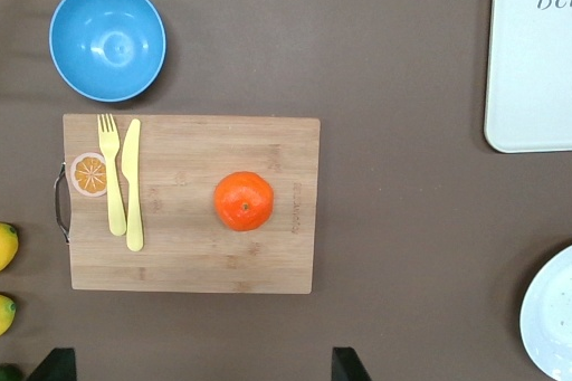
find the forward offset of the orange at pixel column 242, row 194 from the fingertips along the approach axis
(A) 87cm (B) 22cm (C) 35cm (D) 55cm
C
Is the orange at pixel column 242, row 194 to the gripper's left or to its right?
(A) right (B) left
A
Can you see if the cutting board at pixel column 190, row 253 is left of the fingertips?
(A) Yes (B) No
A
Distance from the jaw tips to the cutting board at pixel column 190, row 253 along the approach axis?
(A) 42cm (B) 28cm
A
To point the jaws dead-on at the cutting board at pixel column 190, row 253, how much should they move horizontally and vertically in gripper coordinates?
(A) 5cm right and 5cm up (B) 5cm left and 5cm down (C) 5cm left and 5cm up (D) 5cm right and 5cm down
B
